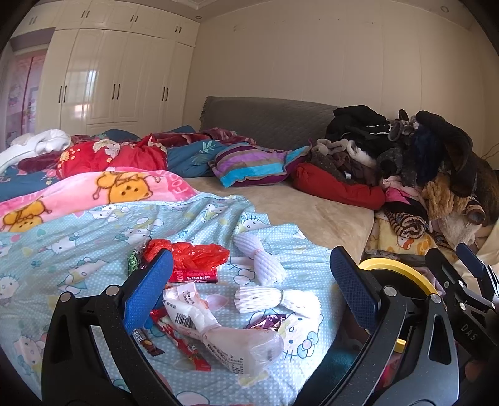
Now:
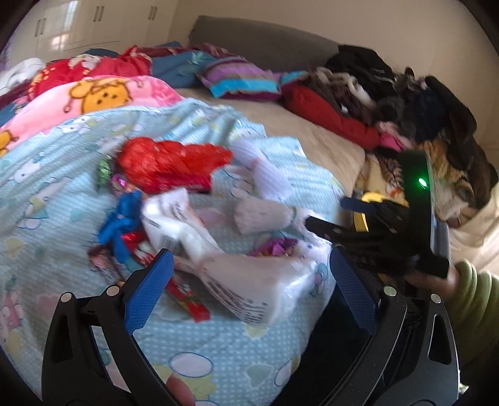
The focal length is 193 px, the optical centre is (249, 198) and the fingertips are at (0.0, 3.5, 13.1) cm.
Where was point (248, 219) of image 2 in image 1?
[243, 302]
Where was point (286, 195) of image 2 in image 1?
[282, 278]
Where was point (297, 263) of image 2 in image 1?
[265, 332]
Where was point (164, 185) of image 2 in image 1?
[181, 276]
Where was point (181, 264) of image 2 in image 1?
[191, 333]
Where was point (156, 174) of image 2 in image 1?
[173, 268]
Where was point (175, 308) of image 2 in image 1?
[185, 362]
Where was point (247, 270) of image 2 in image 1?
[232, 336]
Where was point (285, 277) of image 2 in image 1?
[254, 341]
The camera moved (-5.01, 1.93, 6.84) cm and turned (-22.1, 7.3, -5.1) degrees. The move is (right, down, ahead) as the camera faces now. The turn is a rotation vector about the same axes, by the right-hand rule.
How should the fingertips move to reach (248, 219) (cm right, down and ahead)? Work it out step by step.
In image 1: (243, 302)
Lens distortion: large, but it has little effect on this depth
Without the rotation = (243, 302) rotated by (22.1, -7.3, 5.1) degrees = (215, 218)
Disparity in x = 215 − 248 = -33 px
Pixels from centre = 215 − 249 = -34 px
Depth = (focal length × move right − pixels from centre × move ahead) / disparity = (193 × (-5.01) − (-34) × 6.84) / (-33) = (-966.93 − (-232.56)) / (-33) = -734.37 / (-33) = 22.3 cm
Right of the camera = (x − centre x) × depth / focal length = (248 − 249) × 22.3 / 193 = -0.1 cm
Down from the camera = (y − centre y) × depth / focal length = (219 − 198) × 22.3 / 193 = 2.4 cm
From the fingertips = (right, down, depth) − fingertips = (-0.1, 2.4, 22.3) − (0.0, 3.5, 13.1) = (-0.1, -1.1, 9.2) cm
Is that point where the fingertips would close? no
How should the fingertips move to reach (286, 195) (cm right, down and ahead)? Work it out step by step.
In image 1: (282, 278)
Lens distortion: small
Without the rotation = (282, 278) rotated by (22.1, -7.3, 5.1) degrees = (252, 200)
Disparity in x = 252 − 286 = -34 px
Pixels from centre = 252 − 249 = 3 px
Depth = (focal length × move right − pixels from centre × move ahead) / disparity = (193 × (-5.01) − 3 × 6.84) / (-34) = (-966.93 − 20.52) / (-34) = -987.45 / (-34) = 29.0 cm
Right of the camera = (x − centre x) × depth / focal length = (286 − 249) × 29.0 / 193 = 5.6 cm
Down from the camera = (y − centre y) × depth / focal length = (195 − 198) × 29.0 / 193 = -0.5 cm
From the fingertips = (right, down, depth) − fingertips = (5.6, -0.5, 29.0) − (0.0, 3.5, 13.1) = (5.6, -4.0, 15.9) cm
Is that point where the fingertips would close? no
